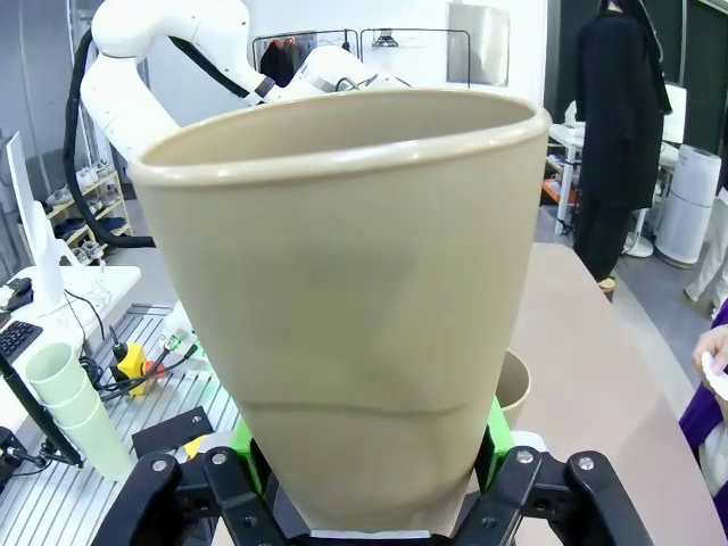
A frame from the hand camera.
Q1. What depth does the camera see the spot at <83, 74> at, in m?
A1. ~0.545 m

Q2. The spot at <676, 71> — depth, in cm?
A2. ~313.0 cm

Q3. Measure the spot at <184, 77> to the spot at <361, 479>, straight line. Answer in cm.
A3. ~434.9 cm

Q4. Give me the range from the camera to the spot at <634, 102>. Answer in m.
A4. ~1.526 m

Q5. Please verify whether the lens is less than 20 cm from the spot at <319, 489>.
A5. yes

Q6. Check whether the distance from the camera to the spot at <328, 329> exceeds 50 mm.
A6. yes

